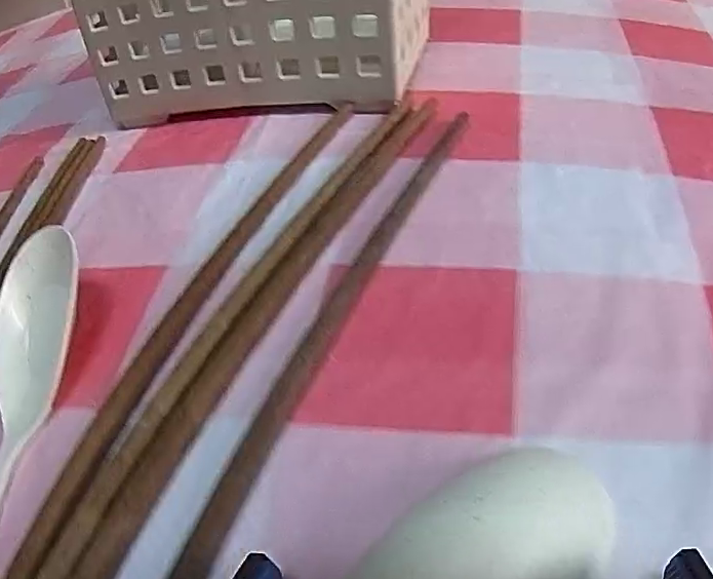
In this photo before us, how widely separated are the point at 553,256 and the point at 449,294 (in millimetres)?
35

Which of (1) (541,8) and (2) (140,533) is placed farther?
(1) (541,8)

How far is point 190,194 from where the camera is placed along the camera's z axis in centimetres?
23.3

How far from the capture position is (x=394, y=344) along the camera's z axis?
0.167 m

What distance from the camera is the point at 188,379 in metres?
0.165

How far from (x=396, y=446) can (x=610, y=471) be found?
51 millimetres

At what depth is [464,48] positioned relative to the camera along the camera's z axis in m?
0.299

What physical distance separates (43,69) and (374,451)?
0.395 m

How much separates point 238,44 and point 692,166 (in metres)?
0.184

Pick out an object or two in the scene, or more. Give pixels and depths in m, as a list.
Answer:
- white spoon (30, 331): 0.175 m

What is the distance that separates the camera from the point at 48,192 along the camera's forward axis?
252 millimetres

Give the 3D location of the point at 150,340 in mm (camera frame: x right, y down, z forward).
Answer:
(-60, 13, 178)

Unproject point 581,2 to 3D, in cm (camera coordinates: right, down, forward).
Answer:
(12.8, -18.3, 34.7)

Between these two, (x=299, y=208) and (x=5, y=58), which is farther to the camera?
(x=5, y=58)

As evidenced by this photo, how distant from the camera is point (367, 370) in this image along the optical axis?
162 mm

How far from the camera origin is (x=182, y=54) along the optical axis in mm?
252

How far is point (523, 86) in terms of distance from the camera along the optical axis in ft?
0.865
